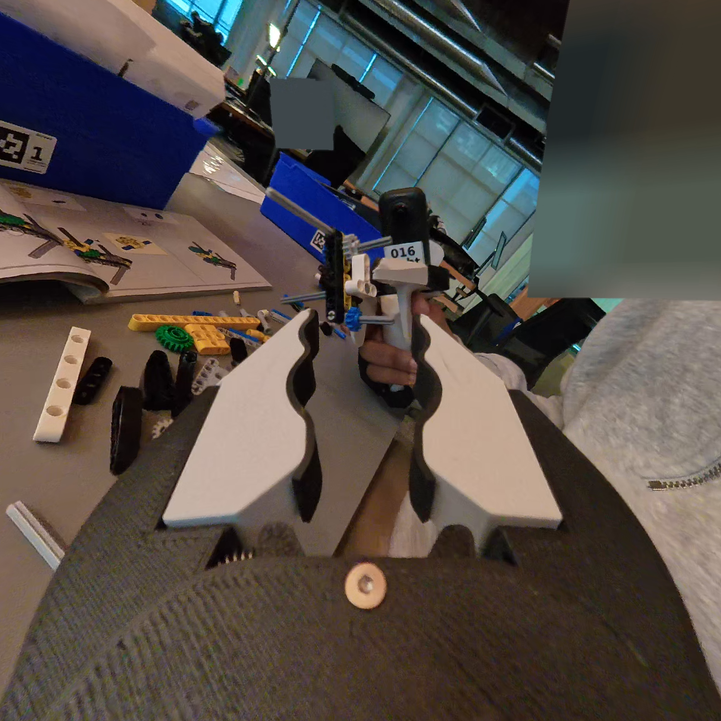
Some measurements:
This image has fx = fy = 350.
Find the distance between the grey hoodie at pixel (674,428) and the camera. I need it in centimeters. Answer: Along the camera's viewing axis, the grey hoodie at pixel (674,428) is 18.9 centimeters out.
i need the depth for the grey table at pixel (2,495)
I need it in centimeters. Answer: The estimated depth of the grey table at pixel (2,495) from the camera is 12.4 centimeters.
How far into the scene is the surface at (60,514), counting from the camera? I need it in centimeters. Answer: The surface at (60,514) lies at roughly 13.0 centimeters from the camera.
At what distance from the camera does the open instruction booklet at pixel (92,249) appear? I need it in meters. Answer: The distance from the camera to the open instruction booklet at pixel (92,249) is 0.246 meters.
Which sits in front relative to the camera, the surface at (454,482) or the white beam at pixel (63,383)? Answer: Looking at the surface at (454,482) and the white beam at pixel (63,383), what sits nearer the lens is the surface at (454,482).
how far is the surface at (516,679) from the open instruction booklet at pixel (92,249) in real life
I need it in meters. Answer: In the real scene, the open instruction booklet at pixel (92,249) and the surface at (516,679) are separated by 0.311 meters, point to point.
